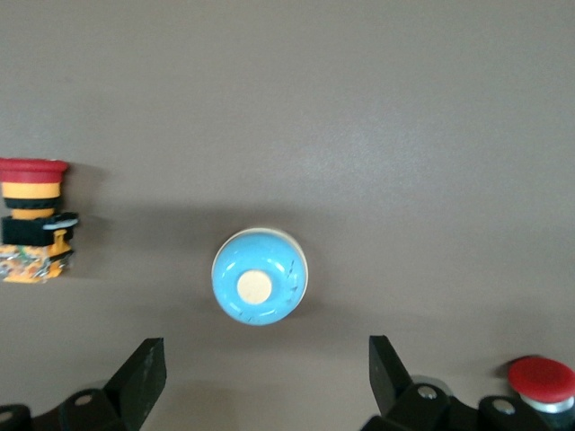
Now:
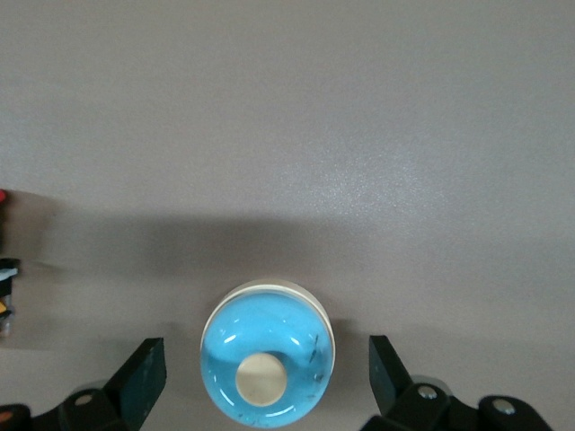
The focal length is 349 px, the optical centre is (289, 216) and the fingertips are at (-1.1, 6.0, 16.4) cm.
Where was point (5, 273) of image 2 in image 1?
[69, 222]
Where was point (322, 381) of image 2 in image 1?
[296, 290]
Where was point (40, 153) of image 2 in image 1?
[89, 134]
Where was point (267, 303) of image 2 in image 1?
[259, 239]
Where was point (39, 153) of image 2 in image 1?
[89, 134]
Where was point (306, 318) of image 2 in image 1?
[287, 250]
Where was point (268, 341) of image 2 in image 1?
[258, 263]
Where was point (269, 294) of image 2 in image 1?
[260, 235]
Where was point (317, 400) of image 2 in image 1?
[293, 305]
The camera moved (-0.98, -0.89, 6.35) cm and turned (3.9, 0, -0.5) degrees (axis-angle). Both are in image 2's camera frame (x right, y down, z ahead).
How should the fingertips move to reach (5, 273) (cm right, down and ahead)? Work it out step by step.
Same point in image 1: (69, 222)
Lens distortion: small
Corrected for the turn = (69, 222) rotated by (-3.9, 0, 0.5) degrees = (68, 244)
Parallax in x = 68 - 5 = 63 px
Pixels from centre = 68 - 289 = -221 px
Depth = (focal length × move right - pixels from centre × move ahead) / parallax = (349 × (-0.98) - (-221) × 6.35) / 63 = (-342.02 - (-1403.35)) / 63 = 1061.33 / 63 = 16.8 cm
Right of the camera = (x - centre x) × depth / focal length = (5 - 289) × 16.8 / 349 = -13.7 cm
Down from the camera = (y - centre y) × depth / focal length = (273 - 216) × 16.8 / 349 = 2.7 cm
From the fingertips = (right, down, depth) - fingertips = (-13.7, 2.7, 16.8) - (-1.1, 6.0, 16.4) = (-12.6, -3.3, 0.4) cm
Between the fingers? no
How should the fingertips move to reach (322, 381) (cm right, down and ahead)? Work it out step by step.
Same point in image 1: (296, 290)
Lens distortion: small
Corrected for the turn = (296, 290) rotated by (-3.9, 0, 0.5) degrees = (295, 315)
Parallax in y = 315 - 381 = -66 px
Pixels from centre = 315 - 216 = 99 px
Depth = (focal length × move down - pixels from centre × move ahead) / parallax = (349 × (-0.89) - 99 × 6.35) / (-66) = (-310.61 - 628.65) / (-66) = -939.26 / (-66) = 14.2 cm
Right of the camera = (x - centre x) × depth / focal length = (322 - 289) × 14.2 / 349 = 1.3 cm
Down from the camera = (y - centre y) × depth / focal length = (381 - 216) × 14.2 / 349 = 6.7 cm
From the fingertips = (right, down, depth) - fingertips = (1.3, 6.7, 14.2) - (-1.1, 6.0, 16.4) = (2.4, 0.7, -2.2) cm
Between the fingers? maybe
